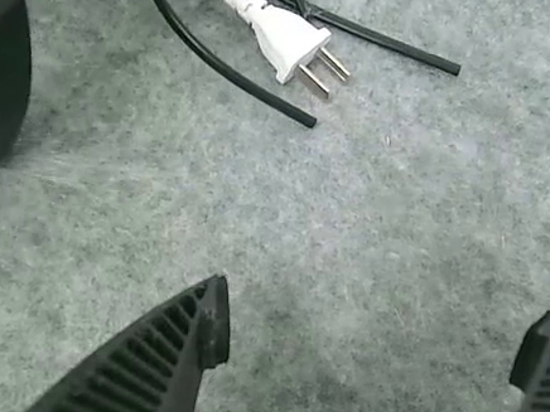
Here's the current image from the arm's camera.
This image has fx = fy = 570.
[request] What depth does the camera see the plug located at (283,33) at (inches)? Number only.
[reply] 7.8
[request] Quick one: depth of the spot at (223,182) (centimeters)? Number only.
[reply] 18.4
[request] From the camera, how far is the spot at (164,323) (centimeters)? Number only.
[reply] 10.7
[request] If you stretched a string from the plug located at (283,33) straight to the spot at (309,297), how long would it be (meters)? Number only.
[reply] 0.092
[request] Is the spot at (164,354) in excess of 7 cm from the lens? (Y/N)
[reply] Y
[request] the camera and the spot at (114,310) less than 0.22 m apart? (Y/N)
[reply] Y
